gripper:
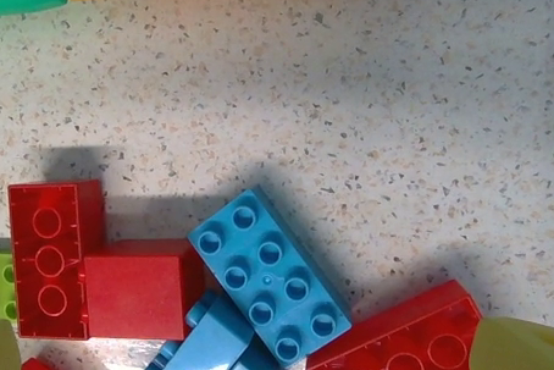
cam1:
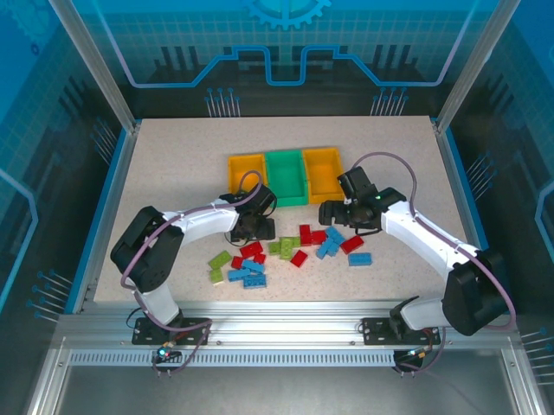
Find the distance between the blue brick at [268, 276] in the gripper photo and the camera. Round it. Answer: Maybe 7 in.
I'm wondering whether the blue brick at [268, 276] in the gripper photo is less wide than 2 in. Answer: Yes
